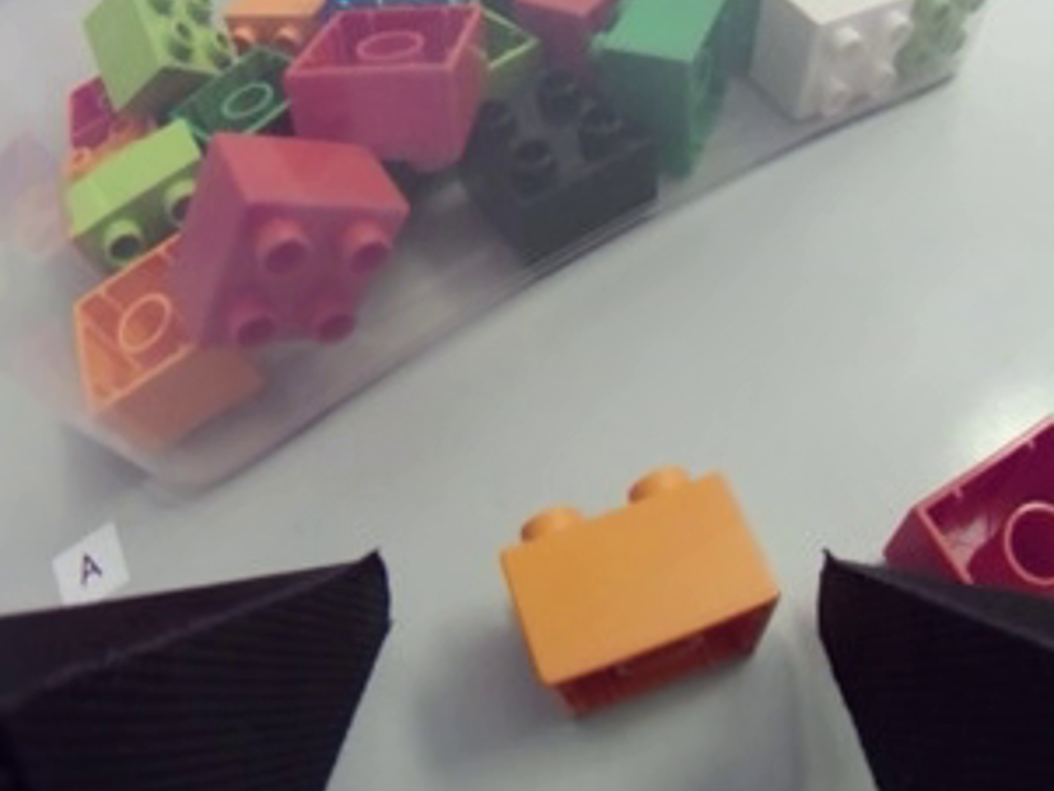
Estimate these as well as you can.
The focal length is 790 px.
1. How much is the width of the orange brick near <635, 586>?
Around 0.032 metres.
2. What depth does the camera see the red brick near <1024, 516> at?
Around 0.105 metres.
